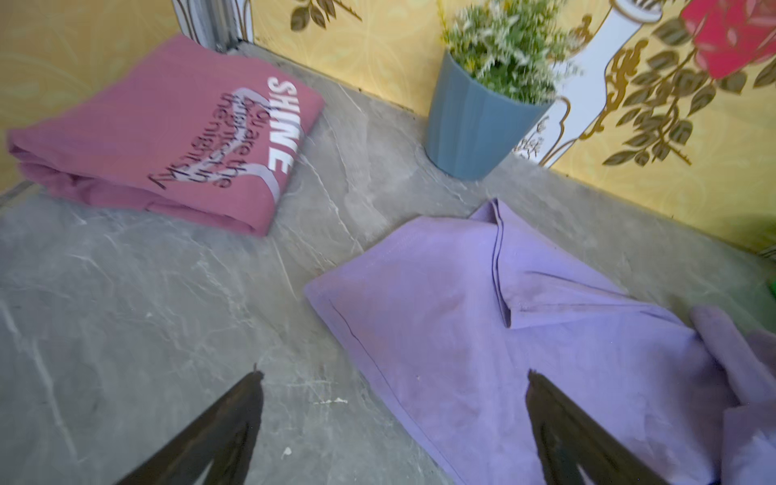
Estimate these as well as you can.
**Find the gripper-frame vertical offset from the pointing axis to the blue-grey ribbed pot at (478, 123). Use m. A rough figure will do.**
The up/down offset of the blue-grey ribbed pot at (478, 123) from the tool axis, in the tool frame, is 0.06 metres up.

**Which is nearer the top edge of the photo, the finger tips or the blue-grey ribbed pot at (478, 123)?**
The blue-grey ribbed pot at (478, 123) is nearer the top of the photo than the finger tips.

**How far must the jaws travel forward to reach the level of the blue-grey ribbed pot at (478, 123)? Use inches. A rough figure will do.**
Counting only the direction the gripper points, the blue-grey ribbed pot at (478, 123) is ahead of the jaw tips by 10 inches.

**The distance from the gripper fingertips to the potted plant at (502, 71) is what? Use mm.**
Measured at the fingertips, my distance to the potted plant at (502, 71) is 313 millimetres.

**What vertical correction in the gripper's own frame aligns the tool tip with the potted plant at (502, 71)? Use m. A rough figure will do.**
For the arm to point straight at the potted plant at (502, 71), its up/down shift in the gripper frame is 0.10 metres up.

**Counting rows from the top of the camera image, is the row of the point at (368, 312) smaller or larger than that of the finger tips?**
The row number is smaller for the point at (368, 312).

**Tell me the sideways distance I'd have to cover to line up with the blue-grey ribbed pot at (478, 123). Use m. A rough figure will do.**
For the fingers to line up with the blue-grey ribbed pot at (478, 123), the hand should shift 0.10 metres right.

